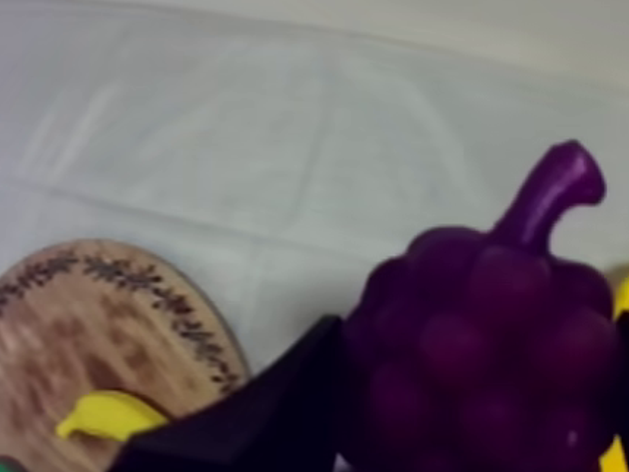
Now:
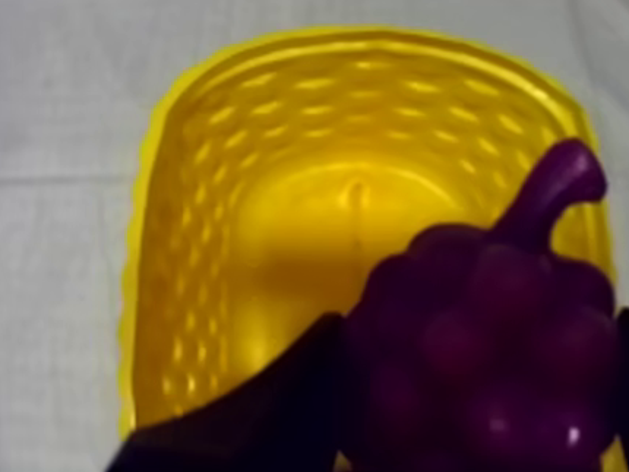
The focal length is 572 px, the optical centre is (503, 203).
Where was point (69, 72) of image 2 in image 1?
[451, 194]
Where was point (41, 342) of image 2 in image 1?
hidden
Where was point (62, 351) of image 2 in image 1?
hidden
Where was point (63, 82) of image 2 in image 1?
[445, 202]
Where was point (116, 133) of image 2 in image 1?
hidden
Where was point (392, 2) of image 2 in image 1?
out of view
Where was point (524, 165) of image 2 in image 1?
out of view
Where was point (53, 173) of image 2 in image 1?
hidden
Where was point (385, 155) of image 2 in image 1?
out of view
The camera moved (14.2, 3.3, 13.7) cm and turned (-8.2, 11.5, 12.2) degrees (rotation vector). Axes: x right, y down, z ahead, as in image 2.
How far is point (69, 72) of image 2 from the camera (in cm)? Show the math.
Same point in image 1: (451, 194)
Lens distortion: too large to triangulate
Estimated depth ≈ 27.5 cm
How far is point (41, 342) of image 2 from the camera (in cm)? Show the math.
Same point in image 1: hidden, so can't triangulate
Estimated depth ≈ 22.6 cm
